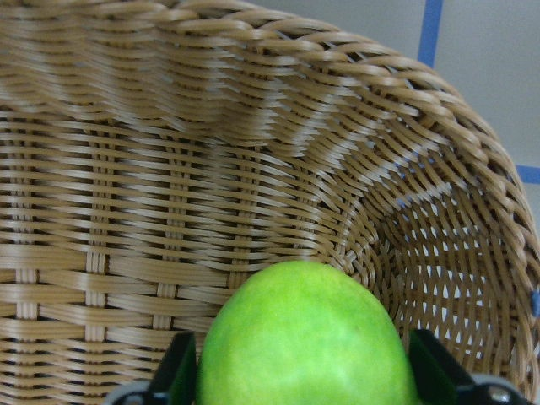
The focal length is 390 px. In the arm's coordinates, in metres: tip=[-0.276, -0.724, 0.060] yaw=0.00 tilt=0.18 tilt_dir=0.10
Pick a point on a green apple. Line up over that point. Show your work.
Green apple: pixel (302, 337)
Where the gripper would land: (301, 346)
Offset right in the picture ~ -0.005 m
Offset up in the picture ~ 0.015 m
Picture right, in the arm's axes = (cos(yaw), sin(yaw)) = (cos(0.00), sin(0.00)) = (1.000, 0.000)
Picture up, in the arm's axes = (-sin(yaw), cos(yaw)) = (0.000, 1.000)
Move = offset right * picture right + offset up * picture up = -0.005 * (1.000, 0.000) + 0.015 * (0.000, 1.000) = (-0.005, 0.015) m
New position = tip + move = (-0.276, -0.724) + (-0.005, 0.015) = (-0.281, -0.709) m
Length of the move = sqrt((-0.005)**2 + 0.015**2) = 0.016 m
Already lined up (within 0.02 m)? 0.016 < 0.02, so yes
